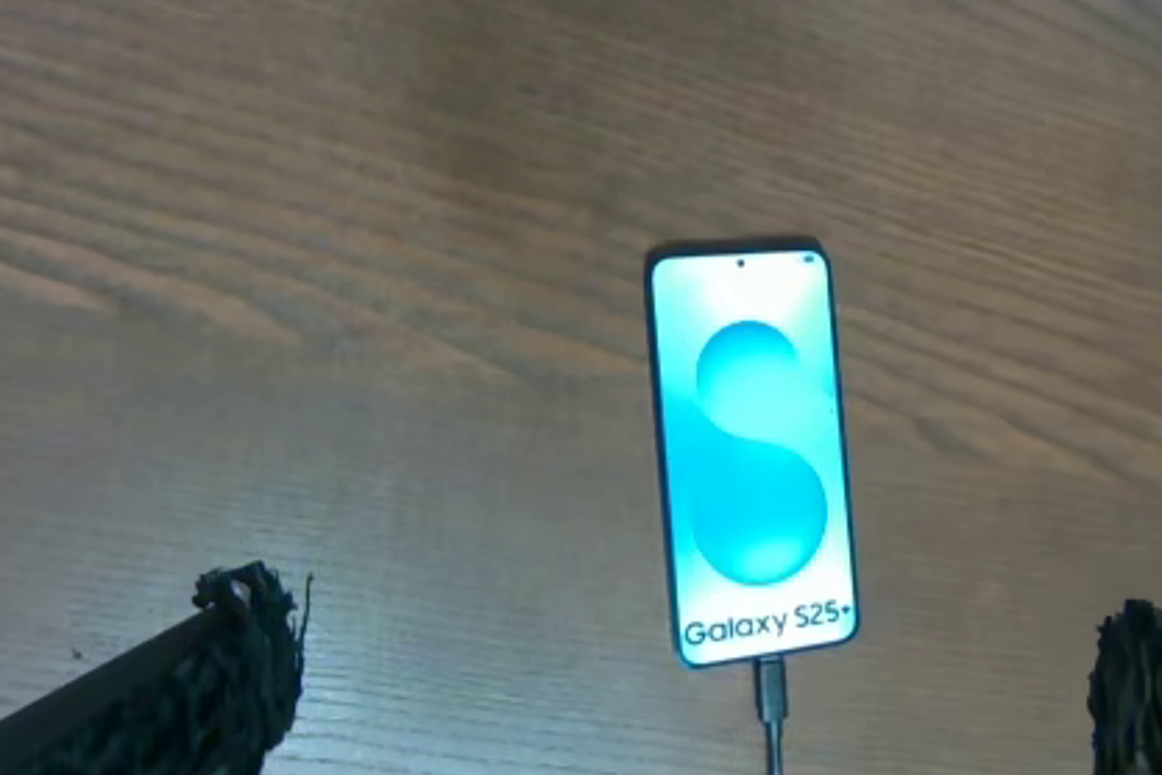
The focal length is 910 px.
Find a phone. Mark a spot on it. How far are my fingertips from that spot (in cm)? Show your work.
Where the fingertips would meet: pixel (686, 659), depth ≈ 9.5 cm
Phone: pixel (739, 294), depth ≈ 35.5 cm
Ahead = object depth - fingertip depth = 35.5 - 9.5 = 26.0 cm
Right of the fingertips ≈ 1.8 cm
Down from the fingertips ≈ -5.1 cm
Distance = sqrt(ahead^2 + right^2 + down^2) = sqrt(26.0^2 + 1.8^2 + (-5.1)^2) = 26.6 cm
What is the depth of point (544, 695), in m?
0.335
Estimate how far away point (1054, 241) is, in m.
0.408
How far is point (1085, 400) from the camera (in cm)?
40.7
